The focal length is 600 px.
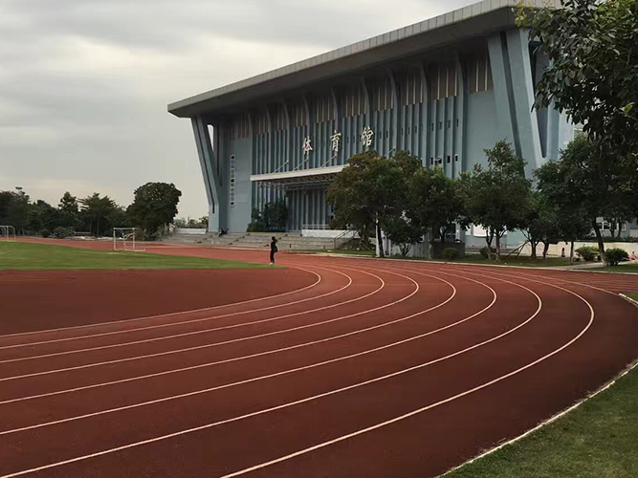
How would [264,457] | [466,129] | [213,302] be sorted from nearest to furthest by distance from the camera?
[264,457] → [213,302] → [466,129]

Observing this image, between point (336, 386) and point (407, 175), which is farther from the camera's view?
point (407, 175)

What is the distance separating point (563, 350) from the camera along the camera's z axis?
29.9ft

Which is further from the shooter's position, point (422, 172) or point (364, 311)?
point (422, 172)

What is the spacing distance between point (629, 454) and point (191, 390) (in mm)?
4347

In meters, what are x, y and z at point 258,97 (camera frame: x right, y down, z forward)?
(-7.13, -16.80, 70.41)

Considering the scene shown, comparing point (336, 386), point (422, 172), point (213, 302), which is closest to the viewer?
point (336, 386)

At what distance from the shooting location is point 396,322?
11694mm

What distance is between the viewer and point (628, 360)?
27.7 ft

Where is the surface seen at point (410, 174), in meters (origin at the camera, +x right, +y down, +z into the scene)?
(6.64, -4.67, 43.25)

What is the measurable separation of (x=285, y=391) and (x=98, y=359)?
10.3 ft

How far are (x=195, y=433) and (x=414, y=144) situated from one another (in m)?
53.3

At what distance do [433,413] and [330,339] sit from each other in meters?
4.02

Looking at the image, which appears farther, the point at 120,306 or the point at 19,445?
the point at 120,306

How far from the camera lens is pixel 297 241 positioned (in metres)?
60.9

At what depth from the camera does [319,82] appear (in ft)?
207

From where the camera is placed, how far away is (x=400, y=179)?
40235 mm

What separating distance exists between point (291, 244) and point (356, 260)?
2448cm

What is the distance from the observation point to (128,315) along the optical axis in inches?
495

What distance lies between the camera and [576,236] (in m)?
34.6

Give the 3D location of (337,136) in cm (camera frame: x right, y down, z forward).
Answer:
(195, -1107, 6422)

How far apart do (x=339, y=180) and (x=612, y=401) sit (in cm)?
3747

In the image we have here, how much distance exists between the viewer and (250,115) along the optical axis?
77.6 m
